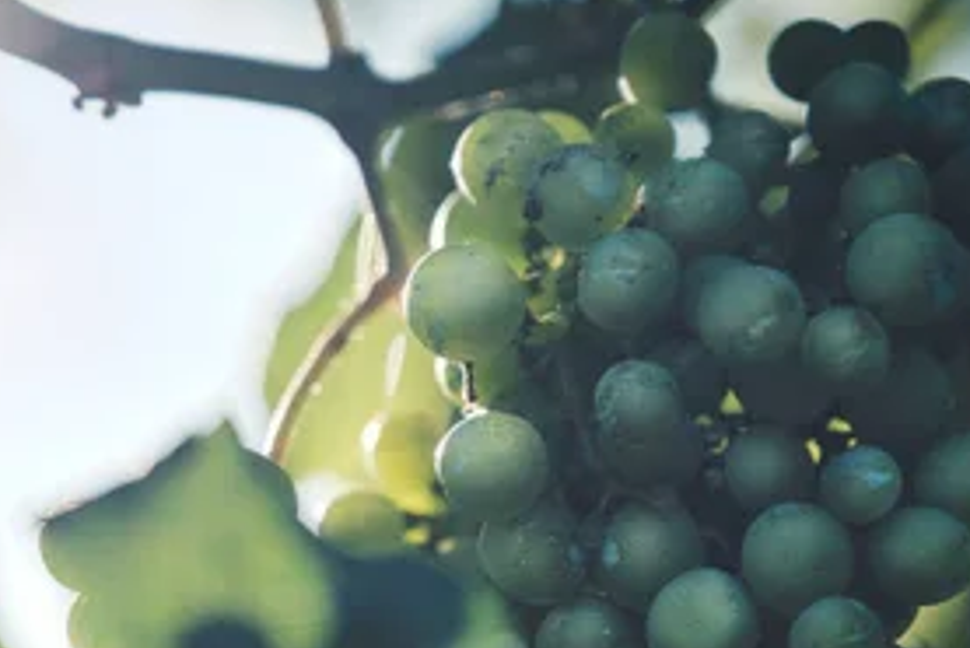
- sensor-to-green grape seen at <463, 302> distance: 292 mm
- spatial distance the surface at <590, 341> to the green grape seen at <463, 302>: 18 mm
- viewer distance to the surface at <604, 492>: 292 mm
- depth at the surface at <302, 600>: 261 mm
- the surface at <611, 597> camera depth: 289 mm
